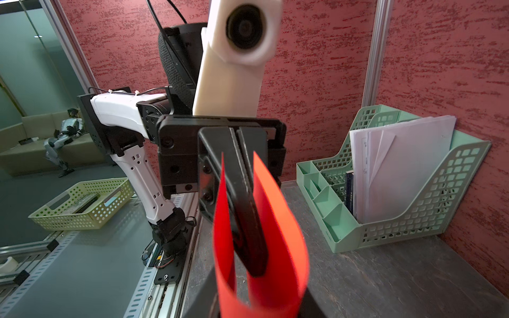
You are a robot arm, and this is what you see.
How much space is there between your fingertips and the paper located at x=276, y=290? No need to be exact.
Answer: 1 inch
